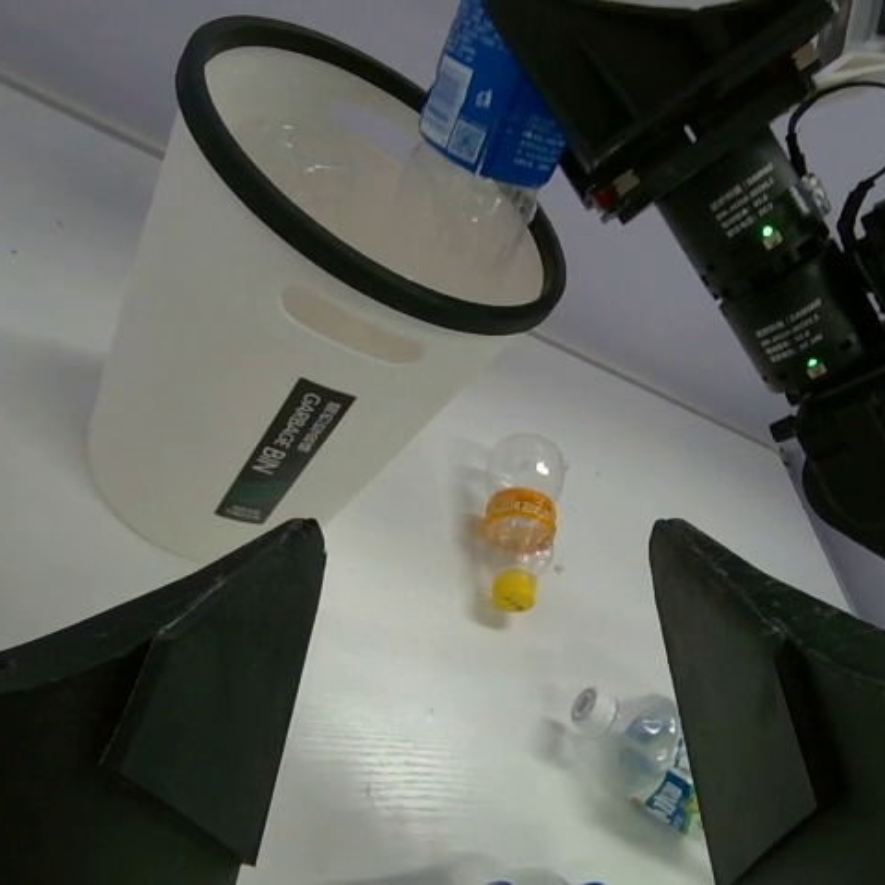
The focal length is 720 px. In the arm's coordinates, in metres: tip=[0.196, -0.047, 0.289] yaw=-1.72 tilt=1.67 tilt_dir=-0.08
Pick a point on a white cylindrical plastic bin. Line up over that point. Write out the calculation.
White cylindrical plastic bin: pixel (279, 360)
Where the gripper would land: (128, 875)
Gap right in the picture ~ -0.037 m (measured in the arm's xy plane; from this camera angle, the point appears right of the landing spot)
Gap up in the picture ~ 0.151 m
Picture right, in the arm's axes = (cos(yaw), sin(yaw)) = (cos(-1.72), sin(-1.72)) = (-0.149, -0.989)
Picture up, in the arm's axes = (-sin(yaw), cos(yaw)) = (0.989, -0.149)
Move = gap right * picture right + gap up * picture up = -0.037 * (-0.149, -0.989) + 0.151 * (0.989, -0.149) = (0.155, 0.014) m
Target = tip + move = (0.196, -0.047) + (0.155, 0.014) = (0.351, -0.033) m
Length of the move = sqrt(0.155**2 + 0.014**2) = 0.156 m
Lined up before moving (within 0.02 m)? 0.156 >= 0.02, so no
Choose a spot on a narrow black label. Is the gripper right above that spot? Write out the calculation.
Narrow black label: pixel (312, 413)
Where the gripper would land: (128, 875)
Gap right in the picture ~ -0.012 m (measured in the arm's xy plane; from this camera angle, the point appears right of the landing spot)
Gap up in the picture ~ 0.154 m
Picture right, in the arm's axes = (cos(yaw), sin(yaw)) = (cos(-1.72), sin(-1.72)) = (-0.149, -0.989)
Picture up, in the arm's axes = (-sin(yaw), cos(yaw)) = (0.989, -0.149)
Move = gap right * picture right + gap up * picture up = -0.012 * (-0.149, -0.989) + 0.154 * (0.989, -0.149) = (0.154, -0.011) m
Target = tip + move = (0.196, -0.047) + (0.154, -0.011) = (0.350, -0.058) m
Length of the move = sqrt(0.154**2 + (-0.011)**2) = 0.154 m
Lined up (within 0.02 m)? 0.154 >= 0.02, so no
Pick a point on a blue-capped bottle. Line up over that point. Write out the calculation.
Blue-capped bottle: pixel (489, 152)
Where the gripper would land: (128, 875)
Gap right in the picture ~ 0.001 m
Gap up in the picture ~ 0.214 m
Picture right, in the arm's axes = (cos(yaw), sin(yaw)) = (cos(-1.72), sin(-1.72)) = (-0.149, -0.989)
Picture up, in the arm's axes = (-sin(yaw), cos(yaw)) = (0.989, -0.149)
Move = gap right * picture right + gap up * picture up = 0.001 * (-0.149, -0.989) + 0.214 * (0.989, -0.149) = (0.211, -0.033) m
Target = tip + move = (0.196, -0.047) + (0.211, -0.033) = (0.407, -0.080) m
Length of the move = sqrt(0.211**2 + (-0.033)**2) = 0.214 m
Lined up before moving (within 0.02 m)? 0.214 >= 0.02, so no
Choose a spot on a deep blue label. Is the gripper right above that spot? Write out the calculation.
Deep blue label: pixel (483, 115)
Where the gripper would land: (128, 875)
Gap right in the picture ~ -0.008 m (measured in the arm's xy plane; from this camera angle, the point appears right of the landing spot)
Gap up in the picture ~ 0.215 m
Picture right, in the arm's axes = (cos(yaw), sin(yaw)) = (cos(-1.72), sin(-1.72)) = (-0.149, -0.989)
Picture up, in the arm's axes = (-sin(yaw), cos(yaw)) = (0.989, -0.149)
Move = gap right * picture right + gap up * picture up = -0.008 * (-0.149, -0.989) + 0.215 * (0.989, -0.149) = (0.214, -0.024) m
Target = tip + move = (0.196, -0.047) + (0.214, -0.024) = (0.410, -0.071) m
Length of the move = sqrt(0.214**2 + (-0.024)**2) = 0.215 m
Lined up (within 0.02 m)? 0.215 >= 0.02, so no
